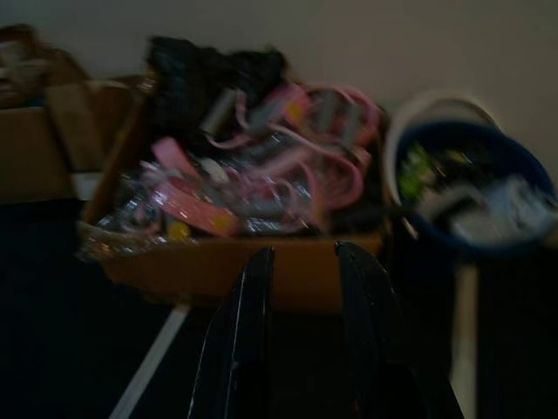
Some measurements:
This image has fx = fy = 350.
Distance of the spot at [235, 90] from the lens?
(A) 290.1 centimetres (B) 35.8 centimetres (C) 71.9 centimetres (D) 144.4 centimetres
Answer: C
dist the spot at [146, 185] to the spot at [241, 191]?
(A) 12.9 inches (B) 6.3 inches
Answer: B
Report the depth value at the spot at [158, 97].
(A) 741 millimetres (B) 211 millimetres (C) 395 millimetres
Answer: A
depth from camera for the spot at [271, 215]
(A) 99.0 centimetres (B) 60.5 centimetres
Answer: B
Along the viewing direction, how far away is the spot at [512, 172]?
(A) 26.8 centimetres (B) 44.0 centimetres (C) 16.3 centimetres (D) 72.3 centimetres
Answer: D
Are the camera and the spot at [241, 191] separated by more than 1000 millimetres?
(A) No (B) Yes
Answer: A
